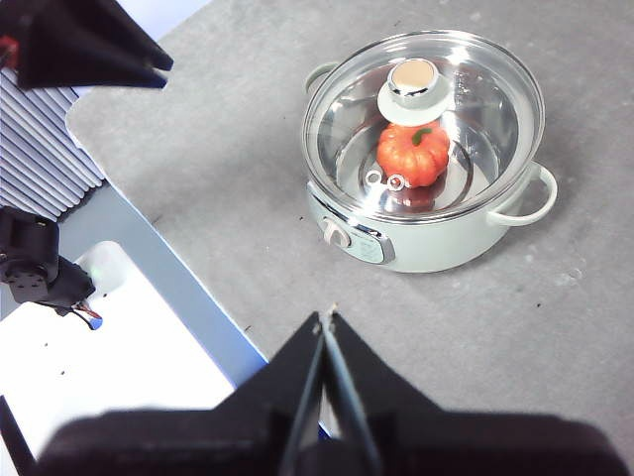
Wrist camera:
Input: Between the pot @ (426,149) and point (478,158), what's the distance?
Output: 9.6 cm
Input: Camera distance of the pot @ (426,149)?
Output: 47.8 cm
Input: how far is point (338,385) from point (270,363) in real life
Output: 1.6 cm
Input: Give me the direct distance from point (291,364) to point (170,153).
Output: 65.1 cm
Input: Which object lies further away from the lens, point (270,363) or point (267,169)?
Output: point (267,169)
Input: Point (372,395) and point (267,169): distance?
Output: 57.4 cm
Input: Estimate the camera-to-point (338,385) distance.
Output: 10.0 cm
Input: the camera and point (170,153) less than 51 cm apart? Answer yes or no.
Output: no
